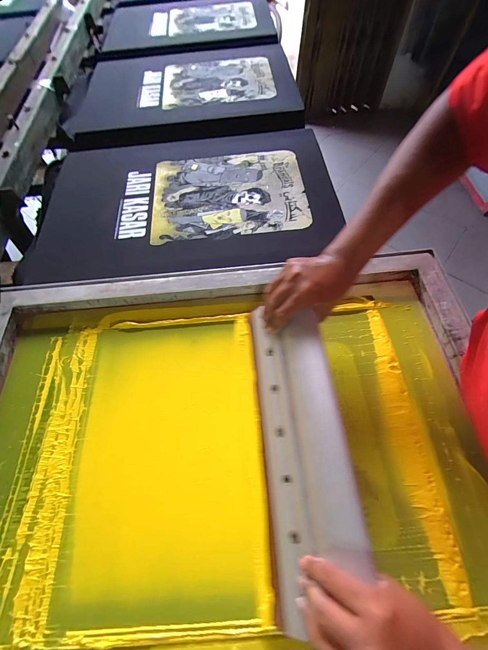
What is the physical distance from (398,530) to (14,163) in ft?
3.062

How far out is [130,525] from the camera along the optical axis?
1.077 ft

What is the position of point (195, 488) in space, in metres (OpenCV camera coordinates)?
(-0.059, 0.200, 0.344)

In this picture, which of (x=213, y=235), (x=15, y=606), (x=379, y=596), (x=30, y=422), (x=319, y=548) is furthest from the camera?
(x=213, y=235)

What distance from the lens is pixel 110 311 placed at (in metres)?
0.462

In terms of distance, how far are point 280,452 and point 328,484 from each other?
64 millimetres

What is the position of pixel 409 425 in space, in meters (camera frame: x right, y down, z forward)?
(0.214, 0.129, 0.363)

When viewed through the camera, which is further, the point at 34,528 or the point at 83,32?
the point at 83,32

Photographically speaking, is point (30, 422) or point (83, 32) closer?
point (30, 422)

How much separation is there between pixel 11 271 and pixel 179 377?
41.2 centimetres

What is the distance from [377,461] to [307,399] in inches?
5.14

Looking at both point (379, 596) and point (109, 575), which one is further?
point (109, 575)

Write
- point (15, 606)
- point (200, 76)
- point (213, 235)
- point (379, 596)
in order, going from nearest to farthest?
point (379, 596)
point (15, 606)
point (213, 235)
point (200, 76)

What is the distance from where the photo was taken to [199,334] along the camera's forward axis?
43.7cm

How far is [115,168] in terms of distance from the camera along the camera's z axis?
635 millimetres

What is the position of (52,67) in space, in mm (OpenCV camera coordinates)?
(-546, -735, 802)

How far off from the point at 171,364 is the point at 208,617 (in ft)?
0.928

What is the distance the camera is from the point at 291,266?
1.131 ft

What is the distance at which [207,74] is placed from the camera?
0.811 m

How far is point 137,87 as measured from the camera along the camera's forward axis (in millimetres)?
795

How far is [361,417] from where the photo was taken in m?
0.370

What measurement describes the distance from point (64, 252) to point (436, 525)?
2.358ft

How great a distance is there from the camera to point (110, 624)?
11.42 inches
